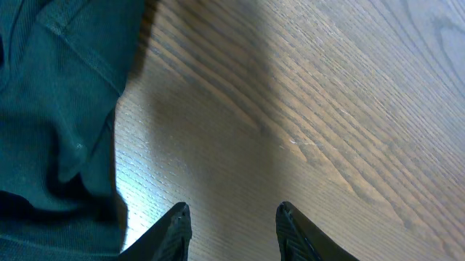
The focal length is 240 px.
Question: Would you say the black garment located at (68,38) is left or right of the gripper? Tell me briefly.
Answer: Left, no doubt.

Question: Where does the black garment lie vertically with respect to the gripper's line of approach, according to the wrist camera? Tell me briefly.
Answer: Shift 6.2 centimetres up to line up.

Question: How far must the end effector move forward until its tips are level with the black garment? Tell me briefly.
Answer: That'd be 6.2 centimetres.

